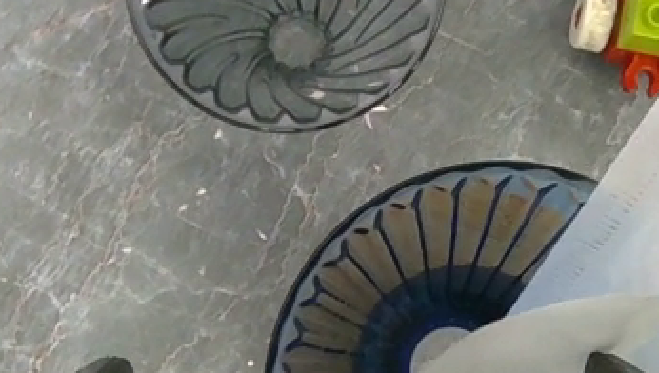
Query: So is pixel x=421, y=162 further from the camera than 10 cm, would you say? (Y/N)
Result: Y
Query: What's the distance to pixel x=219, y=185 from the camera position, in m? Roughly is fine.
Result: ~0.36 m
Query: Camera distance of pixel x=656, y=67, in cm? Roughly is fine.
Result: ~35 cm
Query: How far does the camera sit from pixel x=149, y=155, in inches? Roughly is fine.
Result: ~14 in
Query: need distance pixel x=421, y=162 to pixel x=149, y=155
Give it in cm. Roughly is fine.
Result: ~12 cm
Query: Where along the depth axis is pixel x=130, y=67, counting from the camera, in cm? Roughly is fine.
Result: ~37 cm
